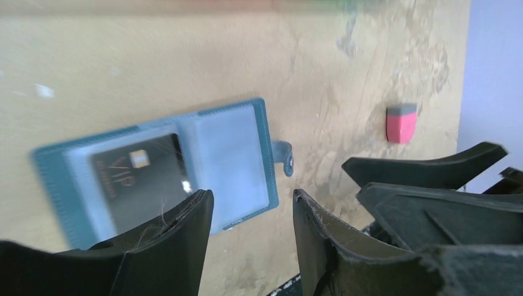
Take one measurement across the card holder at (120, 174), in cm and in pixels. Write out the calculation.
Physical size ~ 18.2 cm
Edges: (53, 205), (291, 153)
Apparent size = sqrt((291 - 53)**2 + (205 - 153)**2) = 244 px
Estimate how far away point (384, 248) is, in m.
0.066
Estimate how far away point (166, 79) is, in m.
0.185
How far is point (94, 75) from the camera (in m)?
0.159
